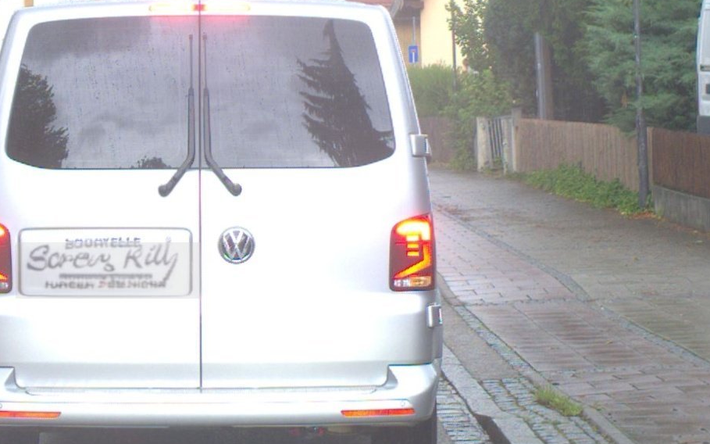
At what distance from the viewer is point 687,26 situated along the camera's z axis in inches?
1328

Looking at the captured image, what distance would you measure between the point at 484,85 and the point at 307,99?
51566 millimetres

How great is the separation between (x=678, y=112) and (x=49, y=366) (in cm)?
2401

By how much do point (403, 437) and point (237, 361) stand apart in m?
0.66

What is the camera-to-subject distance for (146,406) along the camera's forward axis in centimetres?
980

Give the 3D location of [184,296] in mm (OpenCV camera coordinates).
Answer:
(-625, 273, 9825)

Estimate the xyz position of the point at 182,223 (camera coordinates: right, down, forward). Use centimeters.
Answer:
(-62, 1, 966)

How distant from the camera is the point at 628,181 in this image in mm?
36506

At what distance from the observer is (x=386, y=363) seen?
986 cm

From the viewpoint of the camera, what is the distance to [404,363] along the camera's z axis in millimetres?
9852

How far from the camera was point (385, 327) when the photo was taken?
32.4 feet

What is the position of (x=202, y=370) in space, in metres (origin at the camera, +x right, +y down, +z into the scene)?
(-0.56, 0.54, 9.80)

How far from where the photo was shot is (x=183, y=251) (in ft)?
32.2

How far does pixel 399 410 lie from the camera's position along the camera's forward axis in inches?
388

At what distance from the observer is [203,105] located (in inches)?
387

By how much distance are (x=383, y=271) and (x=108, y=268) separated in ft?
3.33
